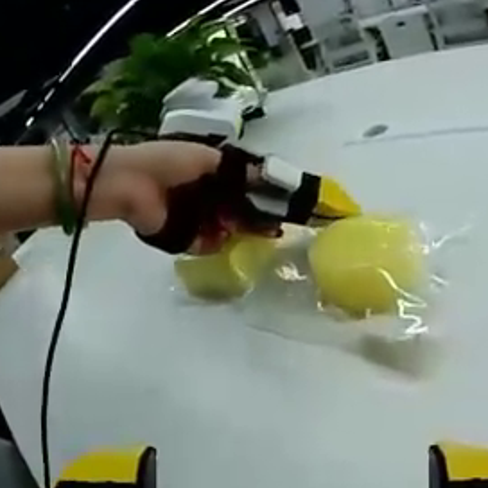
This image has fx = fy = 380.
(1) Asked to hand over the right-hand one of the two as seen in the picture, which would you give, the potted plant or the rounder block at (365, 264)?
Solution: the rounder block
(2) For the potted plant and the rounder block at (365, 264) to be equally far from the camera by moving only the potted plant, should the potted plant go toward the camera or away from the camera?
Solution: toward the camera
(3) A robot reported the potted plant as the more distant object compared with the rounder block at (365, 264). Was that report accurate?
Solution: yes
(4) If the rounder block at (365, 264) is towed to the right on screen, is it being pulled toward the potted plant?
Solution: no
